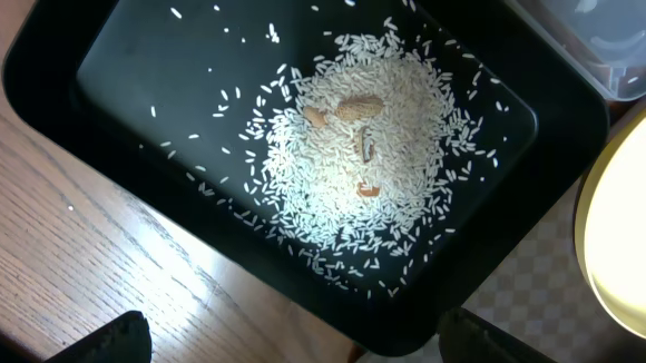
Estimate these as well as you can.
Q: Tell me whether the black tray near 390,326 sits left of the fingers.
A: No.
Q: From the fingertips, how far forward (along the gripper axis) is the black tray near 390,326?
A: 11.0cm more.
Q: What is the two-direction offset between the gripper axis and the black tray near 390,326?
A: Go 6.6cm right and 11.1cm down.
